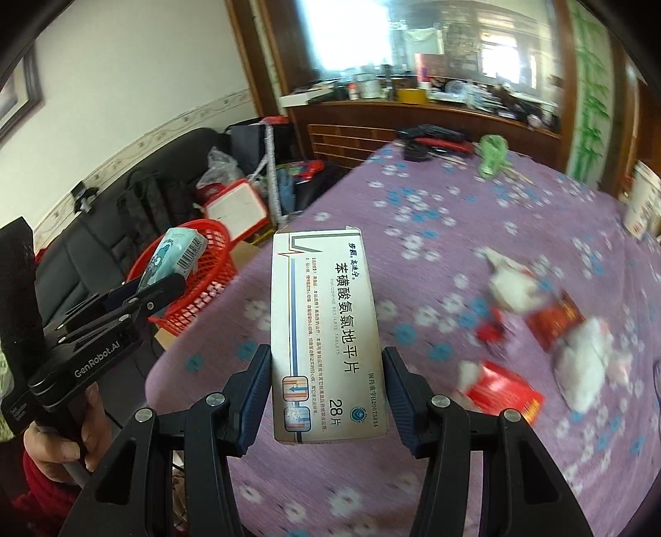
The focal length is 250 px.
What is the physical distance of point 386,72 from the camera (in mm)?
726

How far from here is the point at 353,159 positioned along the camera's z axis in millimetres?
1025

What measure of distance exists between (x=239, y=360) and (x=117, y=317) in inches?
6.07

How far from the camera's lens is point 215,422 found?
64mm

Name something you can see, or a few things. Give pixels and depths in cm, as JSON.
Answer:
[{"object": "white tablet box", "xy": [326, 331], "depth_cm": 11.2}, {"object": "purple floral tablecloth", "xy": [434, 256], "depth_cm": 30.3}]

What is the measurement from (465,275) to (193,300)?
13.32 inches

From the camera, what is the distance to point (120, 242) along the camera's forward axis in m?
0.835

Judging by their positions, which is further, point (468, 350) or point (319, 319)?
point (468, 350)

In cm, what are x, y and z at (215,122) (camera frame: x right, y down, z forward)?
(-67.4, -98.7, 120.3)

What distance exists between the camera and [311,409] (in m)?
0.098

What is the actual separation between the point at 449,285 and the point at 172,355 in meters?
0.343

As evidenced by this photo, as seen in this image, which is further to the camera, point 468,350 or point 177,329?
point 177,329

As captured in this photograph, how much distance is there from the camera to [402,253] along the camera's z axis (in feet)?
1.036

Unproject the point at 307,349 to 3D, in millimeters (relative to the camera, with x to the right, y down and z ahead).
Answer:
(-8, 28, 109)

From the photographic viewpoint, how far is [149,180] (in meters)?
0.690

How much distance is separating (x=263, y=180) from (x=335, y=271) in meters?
0.996

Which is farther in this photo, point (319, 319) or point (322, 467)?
point (322, 467)

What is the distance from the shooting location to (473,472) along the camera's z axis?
0.453 feet
